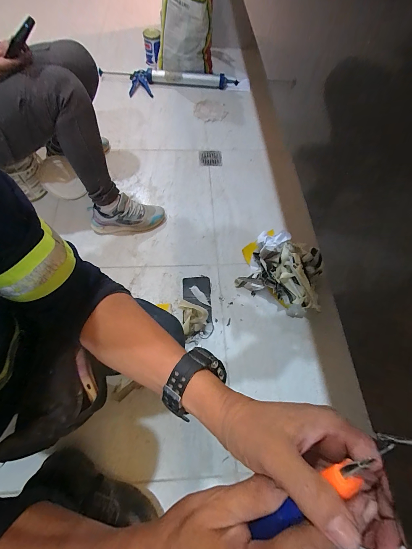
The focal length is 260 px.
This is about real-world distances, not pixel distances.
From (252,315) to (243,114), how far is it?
103.6cm

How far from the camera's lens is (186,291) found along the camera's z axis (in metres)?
0.870

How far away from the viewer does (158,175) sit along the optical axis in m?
1.135

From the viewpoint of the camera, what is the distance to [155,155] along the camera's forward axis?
115.7cm

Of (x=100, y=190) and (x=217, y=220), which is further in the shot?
(x=217, y=220)

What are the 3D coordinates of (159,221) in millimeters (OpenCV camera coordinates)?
(-172, -196, 978)

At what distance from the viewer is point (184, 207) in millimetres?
1054

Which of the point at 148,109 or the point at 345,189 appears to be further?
the point at 148,109

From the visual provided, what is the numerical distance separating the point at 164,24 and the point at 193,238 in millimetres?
1098

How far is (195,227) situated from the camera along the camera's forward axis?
1.019 meters

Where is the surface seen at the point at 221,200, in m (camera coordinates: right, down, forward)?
(0.064, -0.305, 1.087)

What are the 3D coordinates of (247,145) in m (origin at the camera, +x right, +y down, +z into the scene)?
(0.198, -0.608, 1.238)

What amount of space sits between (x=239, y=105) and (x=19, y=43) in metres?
1.024

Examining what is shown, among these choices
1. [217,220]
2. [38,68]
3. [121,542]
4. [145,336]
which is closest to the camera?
[121,542]

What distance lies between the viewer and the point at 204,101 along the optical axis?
1364 mm

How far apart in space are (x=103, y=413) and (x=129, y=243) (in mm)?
546

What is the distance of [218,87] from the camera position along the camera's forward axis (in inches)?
56.51

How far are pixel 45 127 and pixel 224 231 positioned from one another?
643 mm

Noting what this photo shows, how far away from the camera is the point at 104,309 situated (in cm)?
31.6

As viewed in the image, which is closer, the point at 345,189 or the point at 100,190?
the point at 100,190

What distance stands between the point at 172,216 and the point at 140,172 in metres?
0.274

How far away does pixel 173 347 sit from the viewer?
0.965 ft

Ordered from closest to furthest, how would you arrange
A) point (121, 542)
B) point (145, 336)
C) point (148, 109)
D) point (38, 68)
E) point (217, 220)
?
point (121, 542)
point (145, 336)
point (38, 68)
point (217, 220)
point (148, 109)
